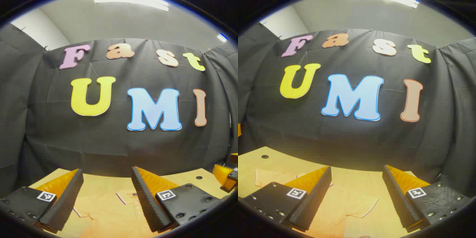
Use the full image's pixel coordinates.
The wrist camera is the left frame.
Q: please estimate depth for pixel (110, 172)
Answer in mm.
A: Approx. 654 millimetres
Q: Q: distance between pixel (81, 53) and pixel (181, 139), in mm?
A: Approx. 1184 millimetres
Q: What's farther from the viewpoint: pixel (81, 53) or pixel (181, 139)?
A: Pixel (81, 53)
